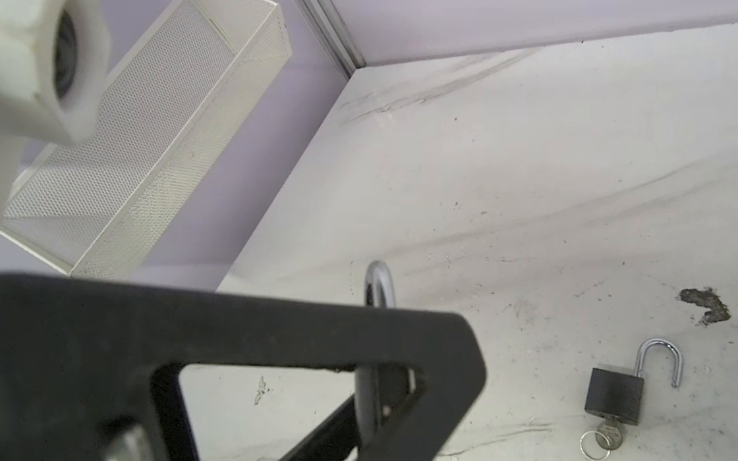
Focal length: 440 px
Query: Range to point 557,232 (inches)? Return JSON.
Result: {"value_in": 14.9}
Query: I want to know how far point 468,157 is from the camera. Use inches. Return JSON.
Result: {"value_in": 19.3}
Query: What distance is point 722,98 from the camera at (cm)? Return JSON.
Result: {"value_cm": 36.9}
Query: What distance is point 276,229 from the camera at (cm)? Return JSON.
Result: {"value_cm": 60.5}
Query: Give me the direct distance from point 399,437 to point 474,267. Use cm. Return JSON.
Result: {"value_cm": 34.0}
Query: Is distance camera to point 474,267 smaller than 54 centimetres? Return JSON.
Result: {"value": true}
